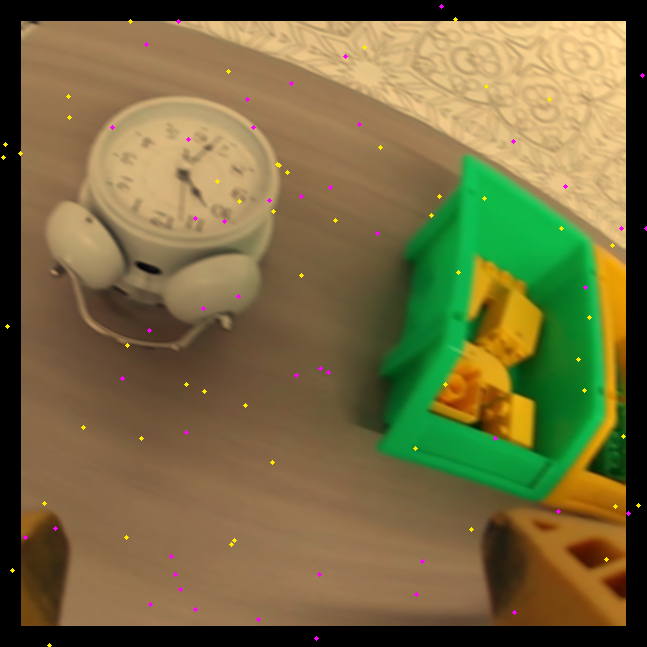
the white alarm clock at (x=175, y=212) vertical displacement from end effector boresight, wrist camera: 2.2 centimeters up
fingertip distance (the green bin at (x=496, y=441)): 18.2 centimeters
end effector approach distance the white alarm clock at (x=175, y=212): 17.3 centimeters
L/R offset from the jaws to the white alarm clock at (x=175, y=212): 4.6 centimeters left
